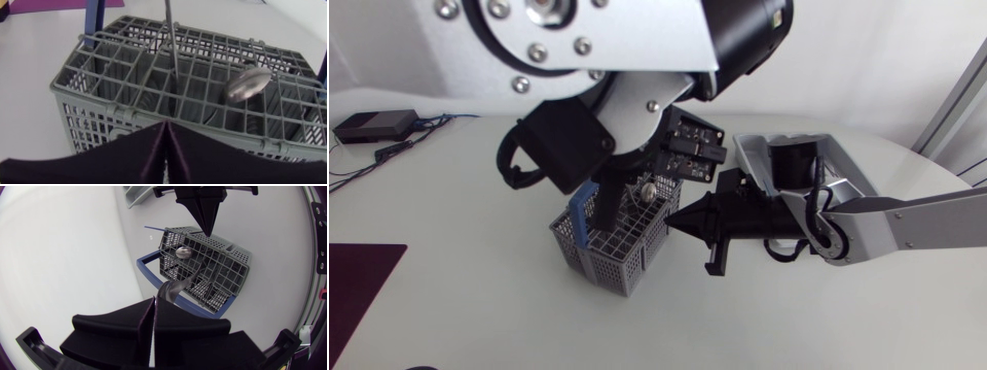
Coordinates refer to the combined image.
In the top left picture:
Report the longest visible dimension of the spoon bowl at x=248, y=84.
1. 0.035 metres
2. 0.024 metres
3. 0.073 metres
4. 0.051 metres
1
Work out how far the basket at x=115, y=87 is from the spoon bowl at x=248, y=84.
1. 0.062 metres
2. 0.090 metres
2
